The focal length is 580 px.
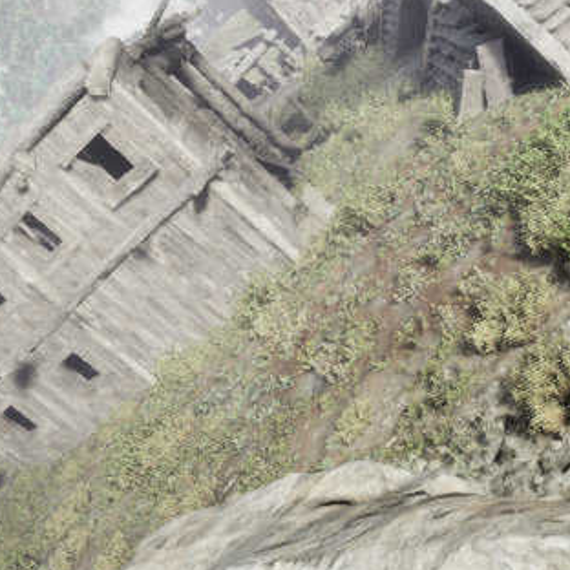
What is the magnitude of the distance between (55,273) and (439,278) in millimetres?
8464

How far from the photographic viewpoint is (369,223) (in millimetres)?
10927

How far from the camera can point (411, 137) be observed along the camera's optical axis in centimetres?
1247

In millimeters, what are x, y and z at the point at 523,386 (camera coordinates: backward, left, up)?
(-5592, -2250, -944)

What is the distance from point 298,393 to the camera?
331 inches

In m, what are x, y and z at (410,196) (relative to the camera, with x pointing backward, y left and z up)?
(-10.54, -2.26, 1.63)

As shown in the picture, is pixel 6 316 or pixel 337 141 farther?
pixel 337 141

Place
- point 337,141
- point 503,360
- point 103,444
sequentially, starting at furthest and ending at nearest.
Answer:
point 337,141 → point 103,444 → point 503,360

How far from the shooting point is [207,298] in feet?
41.8

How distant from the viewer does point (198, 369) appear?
1182 cm

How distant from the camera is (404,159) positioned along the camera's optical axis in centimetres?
1146

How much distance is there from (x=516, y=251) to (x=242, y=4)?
215ft

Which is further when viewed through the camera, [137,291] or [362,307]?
[137,291]

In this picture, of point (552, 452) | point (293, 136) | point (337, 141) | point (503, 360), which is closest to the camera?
point (552, 452)

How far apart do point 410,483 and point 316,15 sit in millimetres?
34853

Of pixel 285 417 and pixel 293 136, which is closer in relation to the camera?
pixel 285 417

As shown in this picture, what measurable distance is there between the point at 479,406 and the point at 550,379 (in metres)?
0.89

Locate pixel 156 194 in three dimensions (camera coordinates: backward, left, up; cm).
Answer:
(-1167, 260, 184)

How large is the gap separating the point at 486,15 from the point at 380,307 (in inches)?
236

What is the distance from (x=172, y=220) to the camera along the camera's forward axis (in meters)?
11.8

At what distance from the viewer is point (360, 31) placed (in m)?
22.4

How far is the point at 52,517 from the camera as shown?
1262 cm

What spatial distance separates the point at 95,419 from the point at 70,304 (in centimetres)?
346
